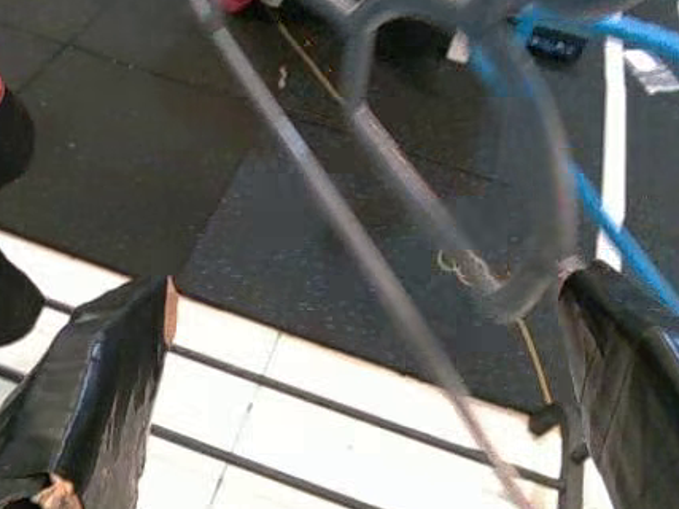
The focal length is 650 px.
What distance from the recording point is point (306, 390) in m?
0.981

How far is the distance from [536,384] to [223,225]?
0.572 m

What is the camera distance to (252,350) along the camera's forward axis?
0.997 meters

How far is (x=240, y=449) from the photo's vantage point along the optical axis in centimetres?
91.3

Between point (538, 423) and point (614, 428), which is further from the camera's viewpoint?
point (538, 423)

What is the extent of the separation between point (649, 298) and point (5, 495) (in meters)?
0.082

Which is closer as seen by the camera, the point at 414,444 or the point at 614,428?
the point at 614,428

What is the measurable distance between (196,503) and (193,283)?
0.330 metres

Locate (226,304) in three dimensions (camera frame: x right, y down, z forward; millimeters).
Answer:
(-180, 78, 1021)

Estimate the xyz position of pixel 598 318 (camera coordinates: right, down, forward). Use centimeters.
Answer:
(3.6, 0.9, 9.3)

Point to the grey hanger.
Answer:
(349, 226)

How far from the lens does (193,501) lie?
0.869 metres

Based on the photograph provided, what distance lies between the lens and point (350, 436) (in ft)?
3.121

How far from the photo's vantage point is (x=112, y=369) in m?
0.078

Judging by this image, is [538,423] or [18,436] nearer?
[18,436]

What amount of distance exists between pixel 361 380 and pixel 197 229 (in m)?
0.371

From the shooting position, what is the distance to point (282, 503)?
2.916 ft

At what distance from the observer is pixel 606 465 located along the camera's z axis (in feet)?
0.304
